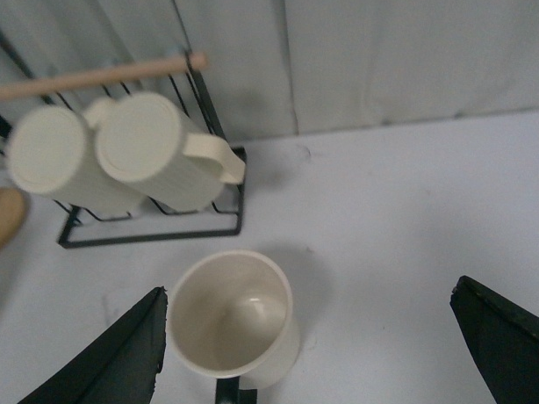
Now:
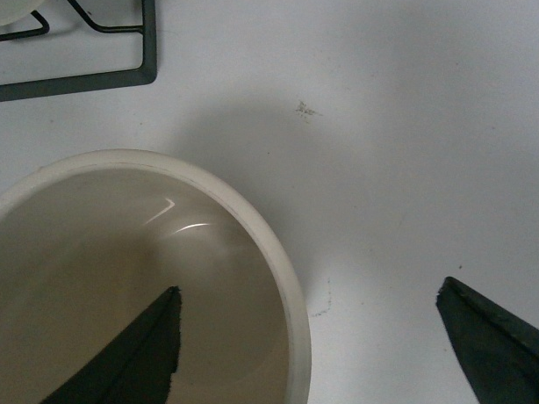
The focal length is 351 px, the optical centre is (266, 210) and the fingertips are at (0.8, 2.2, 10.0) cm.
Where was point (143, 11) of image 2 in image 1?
[239, 205]
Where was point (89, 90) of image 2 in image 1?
[207, 238]
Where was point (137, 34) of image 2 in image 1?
[234, 215]
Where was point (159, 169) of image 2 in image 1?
[251, 254]
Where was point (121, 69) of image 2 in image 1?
[224, 229]
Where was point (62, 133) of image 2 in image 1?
[192, 256]
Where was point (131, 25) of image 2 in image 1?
[231, 210]
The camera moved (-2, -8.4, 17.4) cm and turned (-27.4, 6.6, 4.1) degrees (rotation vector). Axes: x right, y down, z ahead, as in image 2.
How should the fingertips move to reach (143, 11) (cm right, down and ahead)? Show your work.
Match in image 1: (239, 205)
Lens distortion: small
With the camera's turn undone = (239, 205) rotated by (27.4, -6.6, -4.1) degrees = (183, 24)
Disparity in x = 183 - 143 = 40 px
Pixels from centre = 183 - 266 = -83 px
Depth = (focal length · move right - pixels from centre · move ahead) / disparity = (351 · (-2) - (-83) · 17.4) / 40 = (-702 - (-1444.2)) / 40 = 742.2 / 40 = 18.6 cm
Right of the camera ≈ -6.6 cm
Down from the camera ≈ -10.7 cm
From the fingertips = (right, down, depth) - fingertips = (-6.6, -10.7, 18.6) - (0.8, 2.2, 10.0) = (-7.4, -12.9, 8.6) cm
If I closed now, would that point be between the fingertips? no
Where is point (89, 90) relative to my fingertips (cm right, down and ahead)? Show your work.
Match in image 1: (207, 238)
Lens distortion: small
With the camera's turn undone = (207, 238) rotated by (27.4, -6.6, -4.1) degrees = (153, 67)
Disparity in x = 153 - 89 = 64 px
Pixels from centre = 153 - 266 = -113 px
Depth = (focal length · move right - pixels from centre · move ahead) / disparity = (351 · (-2) - (-113) · 17.4) / 64 = (-702 - (-1966.2)) / 64 = 1264.2 / 64 = 19.8 cm
Right of the camera = (x - centre x) · depth / focal length = (89 - 266) · 19.8 / 351 = -10.0 cm
Down from the camera = (y - centre y) · depth / focal length = (90 - 210) · 19.8 / 351 = -6.8 cm
From the fingertips = (right, down, depth) - fingertips = (-10.0, -6.8, 19.8) - (0.8, 2.2, 10.0) = (-10.8, -9.0, 9.8) cm
If I closed now, would that point be between the fingertips? no
